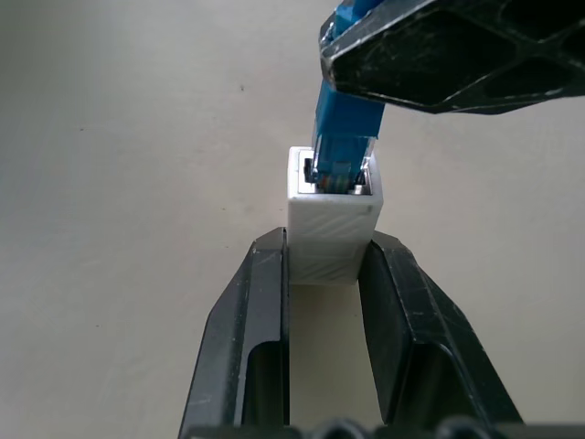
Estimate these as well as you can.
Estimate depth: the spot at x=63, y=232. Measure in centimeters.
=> ~10.1 cm.
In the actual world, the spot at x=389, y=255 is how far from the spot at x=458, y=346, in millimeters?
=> ~23 mm.
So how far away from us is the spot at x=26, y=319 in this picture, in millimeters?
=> ~92 mm.
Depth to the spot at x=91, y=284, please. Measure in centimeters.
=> ~9.8 cm.
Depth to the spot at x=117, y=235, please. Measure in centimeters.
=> ~10.4 cm.
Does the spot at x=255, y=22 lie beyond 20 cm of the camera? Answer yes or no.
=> No.
